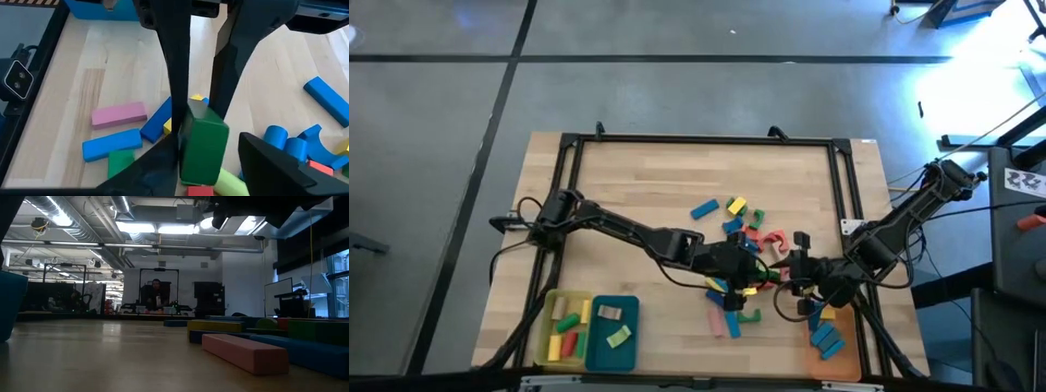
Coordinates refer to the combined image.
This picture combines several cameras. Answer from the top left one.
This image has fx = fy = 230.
Find the left/right offset of the pink bar at (118, 114) relative to the tips of the gripper.
Left: 4.2 inches
Would moving the gripper 10 inches in its pointing direction leave it still before the pink bar at (118, 114)? (Y/N)
N
